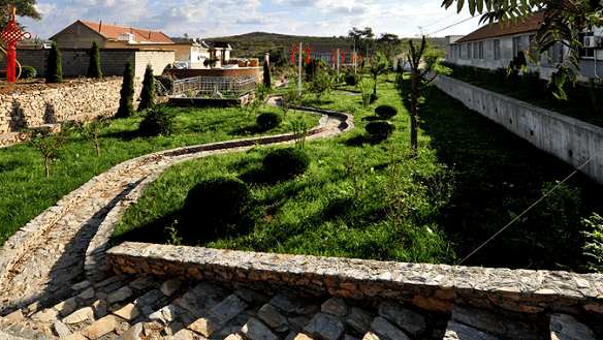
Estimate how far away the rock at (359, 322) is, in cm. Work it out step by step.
Edge pixels: (347, 316), (370, 326)
Physical size ≈ 25.9 cm
Apparent size = √((370 − 347)² + (326 − 316)²) = 25 px
Focal length ≈ 390 px
Distance = focal length × physical size ÷ apparent size = 390 × 25.9 ÷ 25 = 404.0 cm
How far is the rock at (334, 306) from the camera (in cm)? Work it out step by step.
Edge pixels: (321, 307), (348, 307)
Physical size ≈ 29.4 cm
Apparent size = 348 − 321 = 27 px
Distance = focal length × physical size ÷ apparent size = 390 × 29.4 ÷ 27 = 424.7 cm
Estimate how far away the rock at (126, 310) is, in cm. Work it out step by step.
Edge pixels: (115, 315), (134, 304)
Physical size ≈ 26.1 cm
Apparent size = √((134 − 115)² + (315 − 304)²) = 22 px
Distance = focal length × physical size ÷ apparent size = 390 × 26.1 ÷ 22 = 462.7 cm
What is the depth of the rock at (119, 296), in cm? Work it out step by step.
Edge pixels: (107, 301), (131, 289)
Physical size ≈ 35.3 cm
Apparent size = √((131 − 107)² + (301 − 289)²) = 27 px
Distance = focal length × physical size ÷ apparent size = 390 × 35.3 ÷ 27 = 509.9 cm
